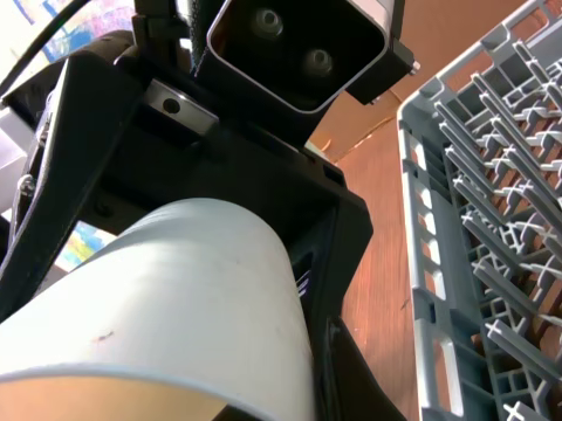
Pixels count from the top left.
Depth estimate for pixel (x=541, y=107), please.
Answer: 41.1 cm
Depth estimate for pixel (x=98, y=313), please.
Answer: 6.3 cm
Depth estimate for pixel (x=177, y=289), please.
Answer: 7.0 cm
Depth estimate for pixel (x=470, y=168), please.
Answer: 40.5 cm
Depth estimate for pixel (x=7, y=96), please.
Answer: 21.3 cm
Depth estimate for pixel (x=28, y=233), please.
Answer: 8.9 cm
